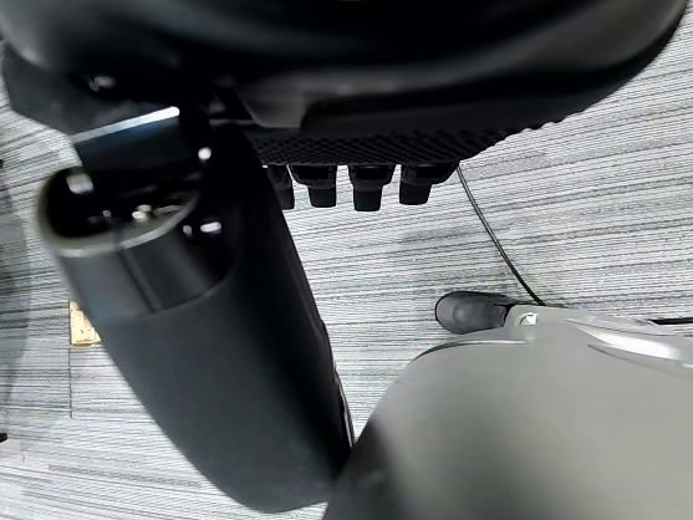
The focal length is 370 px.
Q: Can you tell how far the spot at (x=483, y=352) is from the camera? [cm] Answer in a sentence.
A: From the viewpoint of this photo, the spot at (x=483, y=352) is 14.1 cm away.
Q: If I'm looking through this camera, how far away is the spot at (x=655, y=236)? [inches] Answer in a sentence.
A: The spot at (x=655, y=236) appears at a camera distance of 21.8 in.
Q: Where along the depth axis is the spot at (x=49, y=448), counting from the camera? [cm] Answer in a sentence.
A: Looking through the camera, the spot at (x=49, y=448) is about 95.9 cm away.
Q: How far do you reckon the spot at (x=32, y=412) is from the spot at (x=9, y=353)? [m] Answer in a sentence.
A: distance from the spot at (x=32, y=412) to the spot at (x=9, y=353) is roughly 0.190 m
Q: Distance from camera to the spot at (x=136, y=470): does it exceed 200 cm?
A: No.
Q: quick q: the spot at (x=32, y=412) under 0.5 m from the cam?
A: No.
